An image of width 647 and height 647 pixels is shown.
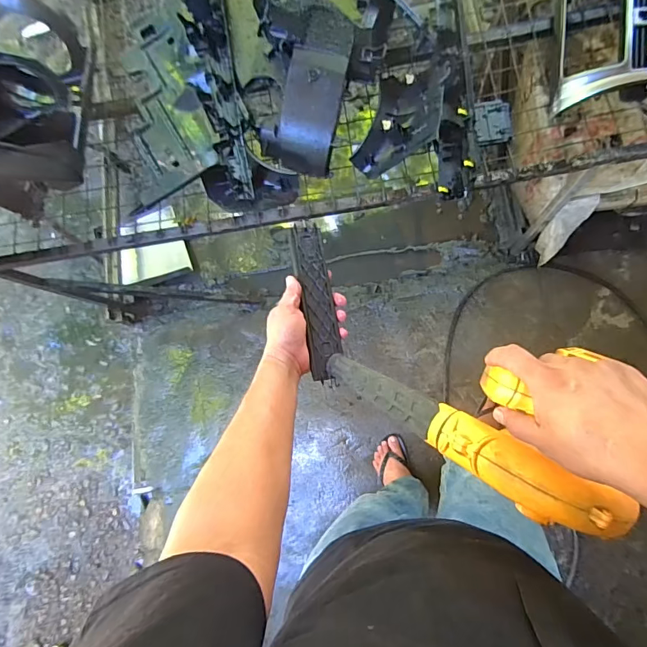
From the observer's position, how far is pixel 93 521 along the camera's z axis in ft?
5.694

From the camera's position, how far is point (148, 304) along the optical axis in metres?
1.706

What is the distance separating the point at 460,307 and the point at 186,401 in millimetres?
1013

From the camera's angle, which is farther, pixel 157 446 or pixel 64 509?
pixel 64 509

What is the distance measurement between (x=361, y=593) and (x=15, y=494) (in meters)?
1.970

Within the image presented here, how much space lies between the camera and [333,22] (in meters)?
0.862

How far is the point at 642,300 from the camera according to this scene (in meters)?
1.341

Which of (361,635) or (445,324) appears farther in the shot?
(445,324)

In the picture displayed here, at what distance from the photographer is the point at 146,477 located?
157.1cm

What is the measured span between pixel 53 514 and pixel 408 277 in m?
1.644

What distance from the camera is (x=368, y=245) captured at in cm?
172.3

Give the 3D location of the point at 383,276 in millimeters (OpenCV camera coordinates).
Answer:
(247, -187, 1757)

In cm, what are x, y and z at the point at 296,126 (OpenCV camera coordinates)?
(-5.0, -39.1, 89.6)

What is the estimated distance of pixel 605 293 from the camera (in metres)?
1.326

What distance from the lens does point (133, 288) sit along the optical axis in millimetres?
1386

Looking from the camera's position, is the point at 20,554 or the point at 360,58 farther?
the point at 20,554

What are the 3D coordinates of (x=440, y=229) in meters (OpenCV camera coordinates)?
(0.651, -0.514, 2.401)

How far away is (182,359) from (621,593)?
1581mm

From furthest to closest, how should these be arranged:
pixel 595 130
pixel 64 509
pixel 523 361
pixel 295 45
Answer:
pixel 64 509 > pixel 595 130 > pixel 295 45 > pixel 523 361

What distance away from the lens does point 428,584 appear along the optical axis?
339 millimetres

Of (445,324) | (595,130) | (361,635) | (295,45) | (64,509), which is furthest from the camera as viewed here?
(64,509)

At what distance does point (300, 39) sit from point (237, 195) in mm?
316

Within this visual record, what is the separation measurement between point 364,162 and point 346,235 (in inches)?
29.28
